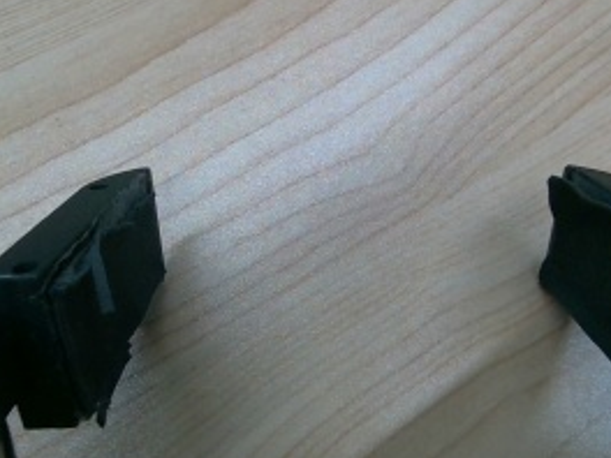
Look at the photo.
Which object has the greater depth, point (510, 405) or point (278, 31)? point (278, 31)
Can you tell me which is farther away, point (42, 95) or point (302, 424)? point (42, 95)
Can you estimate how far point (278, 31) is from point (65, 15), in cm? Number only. 5.7
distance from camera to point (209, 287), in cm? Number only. 10.3
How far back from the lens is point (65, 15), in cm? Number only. 13.2
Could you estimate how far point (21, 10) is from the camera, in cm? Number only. 13.3
